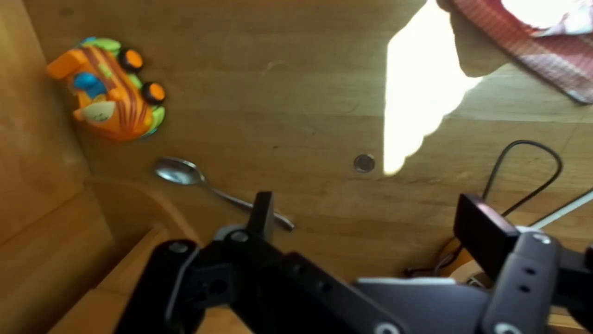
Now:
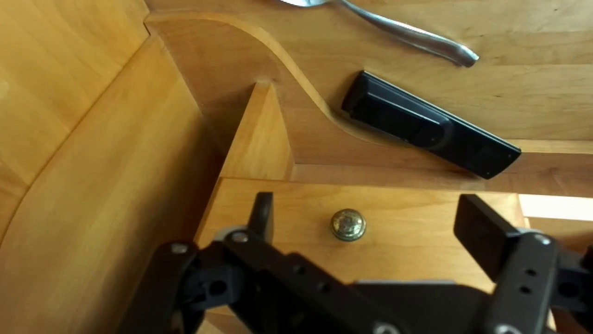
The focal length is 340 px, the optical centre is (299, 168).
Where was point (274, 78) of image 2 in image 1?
[165, 225]
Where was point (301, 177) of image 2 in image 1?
hidden
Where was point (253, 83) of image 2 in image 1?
[151, 227]
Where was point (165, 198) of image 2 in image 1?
[55, 308]
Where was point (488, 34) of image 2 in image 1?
[296, 213]
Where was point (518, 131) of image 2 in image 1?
hidden
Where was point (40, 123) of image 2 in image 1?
out of view
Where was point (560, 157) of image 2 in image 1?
hidden
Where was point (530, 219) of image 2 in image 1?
out of view
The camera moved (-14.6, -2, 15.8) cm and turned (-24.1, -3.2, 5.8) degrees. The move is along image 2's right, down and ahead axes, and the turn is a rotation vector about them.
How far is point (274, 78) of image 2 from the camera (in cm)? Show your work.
In image 1: (165, 225)
Lens distortion: small
Without the rotation = (165, 225) rotated by (24.1, 3.2, -5.8) degrees = (184, 93)
Parallax in x = 184 − 274 = -90 px
Pixels from centre = 184 − 299 = -115 px
Depth = (focal length × move right − pixels from centre × move ahead) ÷ parallax = (340 × (-14.6) − (-115) × 15.8) ÷ (-90) = (-4964 − (-1817)) ÷ (-90) = -3147 ÷ (-90) = 35.0 cm
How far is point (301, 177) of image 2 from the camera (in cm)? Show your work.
In image 1: hidden, so can't triangulate
Estimated depth ≈ 45.0 cm
